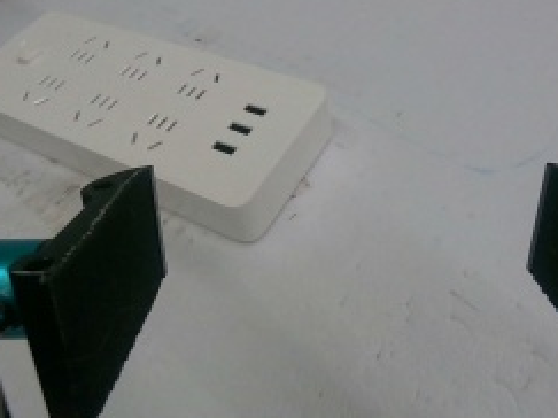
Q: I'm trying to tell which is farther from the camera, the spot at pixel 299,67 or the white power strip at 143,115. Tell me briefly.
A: Probably the spot at pixel 299,67.
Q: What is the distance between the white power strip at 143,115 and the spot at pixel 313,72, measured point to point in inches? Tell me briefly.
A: Somewhere around 4.3 inches.
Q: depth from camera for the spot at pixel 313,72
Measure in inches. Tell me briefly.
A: Its depth is about 12.3 inches.
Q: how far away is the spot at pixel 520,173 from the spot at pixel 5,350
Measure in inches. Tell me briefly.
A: Approximately 10.1 inches.
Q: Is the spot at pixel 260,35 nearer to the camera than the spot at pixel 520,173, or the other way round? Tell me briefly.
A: The spot at pixel 520,173 is closer to the camera.
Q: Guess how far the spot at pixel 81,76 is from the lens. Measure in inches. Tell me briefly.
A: Close to 11.6 inches.
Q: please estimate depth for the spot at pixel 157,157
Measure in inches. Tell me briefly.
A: The spot at pixel 157,157 sits about 9.7 inches away.
